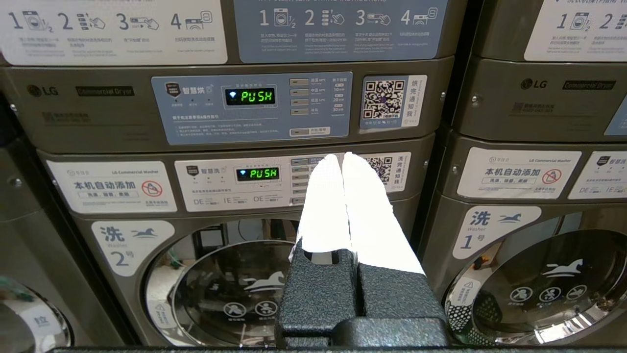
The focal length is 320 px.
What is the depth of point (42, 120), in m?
0.46
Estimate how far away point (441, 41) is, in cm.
45.6
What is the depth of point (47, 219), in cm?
59.5
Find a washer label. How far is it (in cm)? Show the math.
Pixel: (506, 173)
Edge pixels: (463, 172), (569, 176)
Size in pixels = √((569 - 463)² + (176 - 172)²) = 106 px
Actual size ≈ 19.4 cm
Depth = focal length × actual size / size in pixels = 320 × 19.4 / 106 = 58.6 cm
